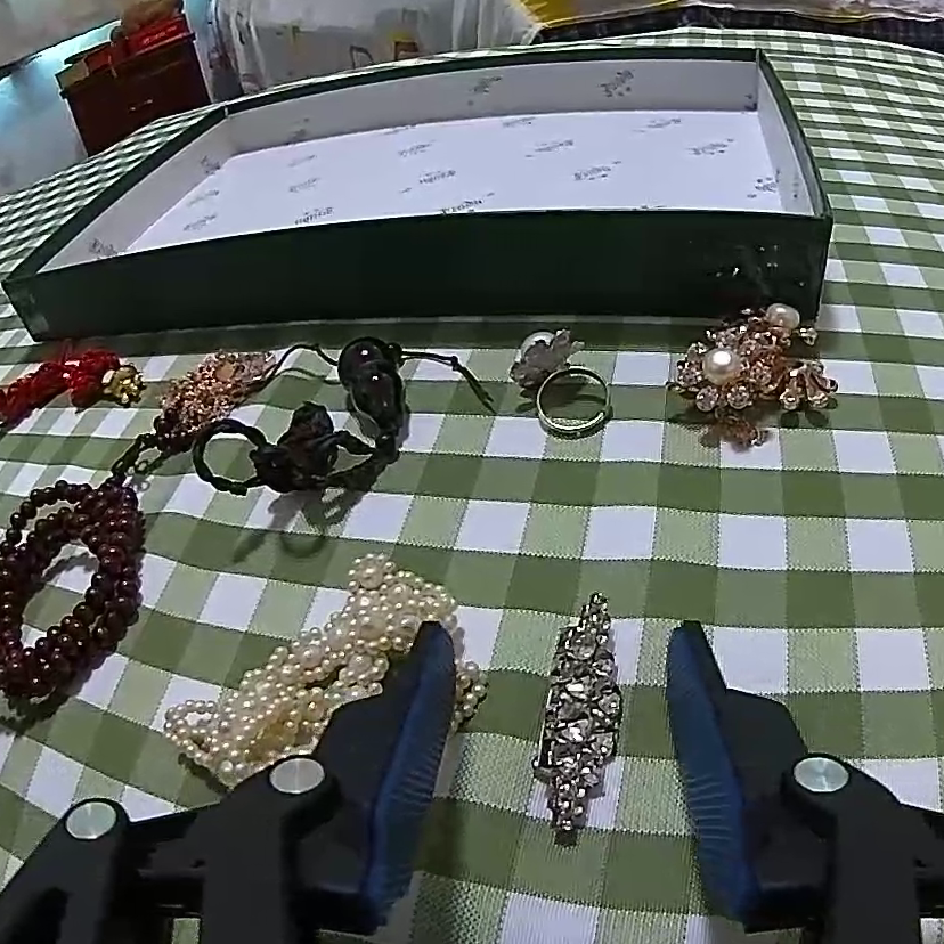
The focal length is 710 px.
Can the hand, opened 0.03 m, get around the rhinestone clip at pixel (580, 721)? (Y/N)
Y
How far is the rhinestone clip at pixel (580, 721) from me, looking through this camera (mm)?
120 mm
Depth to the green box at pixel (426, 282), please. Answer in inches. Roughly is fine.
8 in
